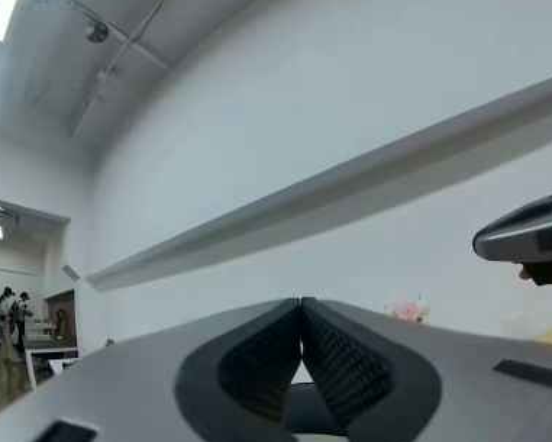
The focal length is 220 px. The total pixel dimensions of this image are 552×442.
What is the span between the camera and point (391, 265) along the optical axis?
0.663m

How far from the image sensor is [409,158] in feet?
2.172

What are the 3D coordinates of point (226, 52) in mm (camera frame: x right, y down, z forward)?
(-333, -1051, 1137)

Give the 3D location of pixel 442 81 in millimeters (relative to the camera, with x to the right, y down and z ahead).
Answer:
(515, -421, 483)

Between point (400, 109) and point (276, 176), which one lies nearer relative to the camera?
point (400, 109)

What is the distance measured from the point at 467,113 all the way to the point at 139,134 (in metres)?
2.089

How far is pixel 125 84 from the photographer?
5.291 ft

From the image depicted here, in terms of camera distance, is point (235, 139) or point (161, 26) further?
point (161, 26)

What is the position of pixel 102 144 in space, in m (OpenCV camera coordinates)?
(-2.195, -0.890, 2.260)

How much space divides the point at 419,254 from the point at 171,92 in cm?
185.9

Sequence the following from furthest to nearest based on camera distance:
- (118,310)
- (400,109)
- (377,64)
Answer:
(118,310), (377,64), (400,109)

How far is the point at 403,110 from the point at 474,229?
437mm

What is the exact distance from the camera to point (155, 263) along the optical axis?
1383 millimetres

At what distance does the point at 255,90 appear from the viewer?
35.90 inches

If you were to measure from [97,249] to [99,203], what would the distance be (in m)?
0.488

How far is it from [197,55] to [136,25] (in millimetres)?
669

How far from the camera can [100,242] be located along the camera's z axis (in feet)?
5.446

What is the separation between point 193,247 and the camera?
1188 mm

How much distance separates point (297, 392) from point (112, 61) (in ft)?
8.139

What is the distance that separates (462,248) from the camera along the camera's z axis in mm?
546

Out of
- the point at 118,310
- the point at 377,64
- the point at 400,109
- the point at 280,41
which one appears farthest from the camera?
the point at 118,310

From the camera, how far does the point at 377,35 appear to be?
61.8cm

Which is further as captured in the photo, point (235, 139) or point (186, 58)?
point (186, 58)
